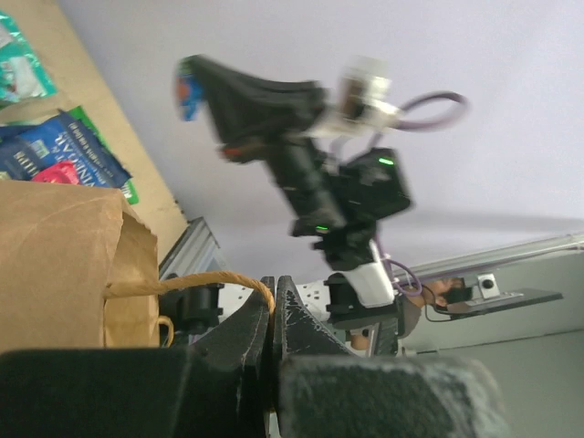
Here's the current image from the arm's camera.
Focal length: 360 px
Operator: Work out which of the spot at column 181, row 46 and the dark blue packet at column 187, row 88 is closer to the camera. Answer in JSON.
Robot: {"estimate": "dark blue packet at column 187, row 88"}
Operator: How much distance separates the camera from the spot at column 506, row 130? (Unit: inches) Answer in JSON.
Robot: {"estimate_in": 27.2}
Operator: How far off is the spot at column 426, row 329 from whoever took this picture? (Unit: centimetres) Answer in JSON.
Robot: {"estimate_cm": 293.4}
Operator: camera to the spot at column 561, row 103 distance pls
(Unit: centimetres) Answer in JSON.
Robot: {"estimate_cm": 65.4}
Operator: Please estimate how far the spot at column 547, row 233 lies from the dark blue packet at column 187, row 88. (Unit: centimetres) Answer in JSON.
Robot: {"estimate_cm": 83.0}
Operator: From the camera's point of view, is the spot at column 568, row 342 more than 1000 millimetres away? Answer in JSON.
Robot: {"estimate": true}
